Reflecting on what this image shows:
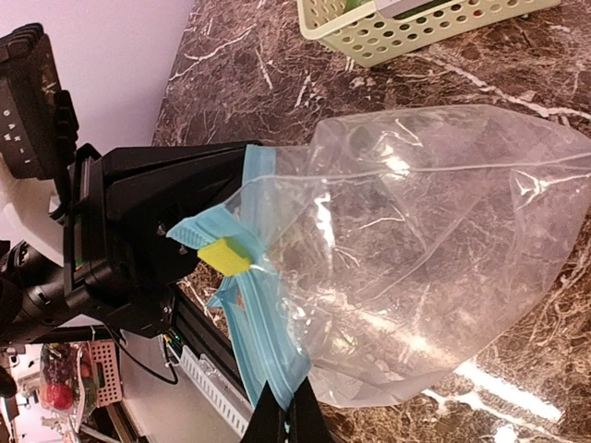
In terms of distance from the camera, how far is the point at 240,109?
0.403 m

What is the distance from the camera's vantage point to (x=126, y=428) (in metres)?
0.774

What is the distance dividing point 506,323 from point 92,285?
0.240 m

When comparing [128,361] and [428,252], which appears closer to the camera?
[428,252]

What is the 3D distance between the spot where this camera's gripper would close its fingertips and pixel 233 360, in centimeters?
32.2

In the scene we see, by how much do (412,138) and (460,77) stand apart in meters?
0.068

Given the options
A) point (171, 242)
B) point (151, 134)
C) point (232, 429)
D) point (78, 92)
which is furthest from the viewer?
point (151, 134)

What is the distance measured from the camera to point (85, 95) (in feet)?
1.710

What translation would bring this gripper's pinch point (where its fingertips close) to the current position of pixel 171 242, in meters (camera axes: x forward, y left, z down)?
(0.051, 0.056, -0.042)

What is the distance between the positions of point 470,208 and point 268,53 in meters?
0.316

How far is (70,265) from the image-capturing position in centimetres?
10.7

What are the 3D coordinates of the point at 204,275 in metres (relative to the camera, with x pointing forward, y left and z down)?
(0.439, 0.118, 0.076)

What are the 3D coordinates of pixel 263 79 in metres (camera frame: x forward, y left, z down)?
(0.373, 0.029, -0.180)

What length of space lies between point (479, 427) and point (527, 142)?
21.1 centimetres

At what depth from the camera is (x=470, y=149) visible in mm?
193

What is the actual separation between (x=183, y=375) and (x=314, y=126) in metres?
0.442

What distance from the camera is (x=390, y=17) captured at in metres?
0.187

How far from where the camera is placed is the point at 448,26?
0.629 ft

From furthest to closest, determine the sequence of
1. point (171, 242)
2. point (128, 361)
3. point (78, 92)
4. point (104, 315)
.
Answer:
point (128, 361) → point (78, 92) → point (171, 242) → point (104, 315)

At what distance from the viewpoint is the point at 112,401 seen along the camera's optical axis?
712 millimetres

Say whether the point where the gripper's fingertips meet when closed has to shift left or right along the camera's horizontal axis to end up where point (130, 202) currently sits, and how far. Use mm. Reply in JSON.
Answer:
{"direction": "left", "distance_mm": 65}

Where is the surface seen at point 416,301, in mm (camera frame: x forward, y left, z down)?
(204, -90, 55)

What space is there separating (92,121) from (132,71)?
0.446ft

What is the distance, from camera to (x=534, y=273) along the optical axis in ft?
0.526

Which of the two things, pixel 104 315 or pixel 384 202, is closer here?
pixel 104 315

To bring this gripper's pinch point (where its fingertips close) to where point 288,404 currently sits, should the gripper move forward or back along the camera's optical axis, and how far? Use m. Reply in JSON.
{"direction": "back", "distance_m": 0.021}
